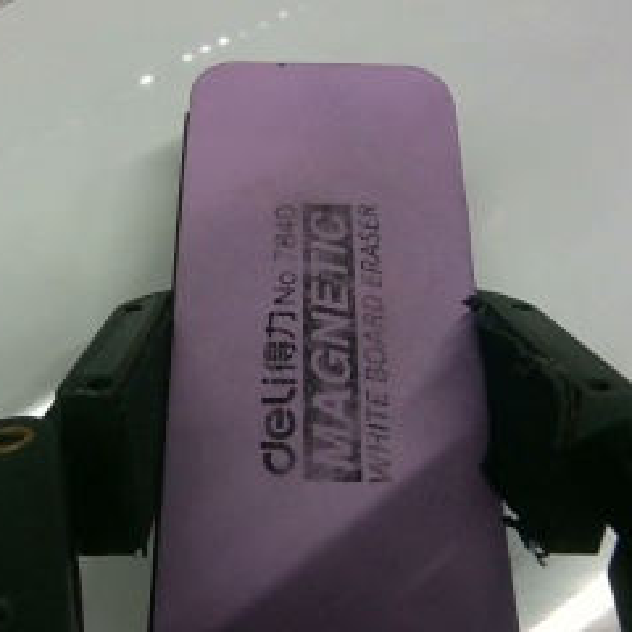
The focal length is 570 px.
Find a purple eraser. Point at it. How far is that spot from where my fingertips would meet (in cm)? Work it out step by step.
Where the fingertips would meet: at (314, 354), depth: about 11.4 cm
Purple eraser: at (330, 533), depth: about 7.6 cm
Forward = object depth - fingertip depth = 7.6 - 11.4 = -3.8 cm
Right of the fingertips: about -0.1 cm
Down from the fingertips: about 2.1 cm
Distance = sqrt(forward^2 + right^2 + down^2) = sqrt((-3.8)^2 + (-0.1)^2 + 2.1^2) = 4.3 cm
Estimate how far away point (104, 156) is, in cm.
13.9
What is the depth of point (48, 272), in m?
0.13
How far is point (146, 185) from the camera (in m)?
0.14
